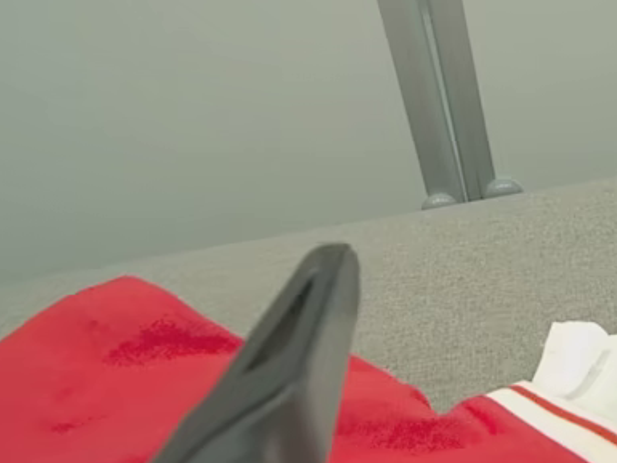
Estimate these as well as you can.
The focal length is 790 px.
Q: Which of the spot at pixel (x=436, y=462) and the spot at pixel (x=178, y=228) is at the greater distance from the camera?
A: the spot at pixel (x=178, y=228)
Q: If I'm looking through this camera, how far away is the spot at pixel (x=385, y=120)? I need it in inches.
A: approximately 30.2 inches
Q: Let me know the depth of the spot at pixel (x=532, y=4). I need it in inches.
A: approximately 27.4 inches
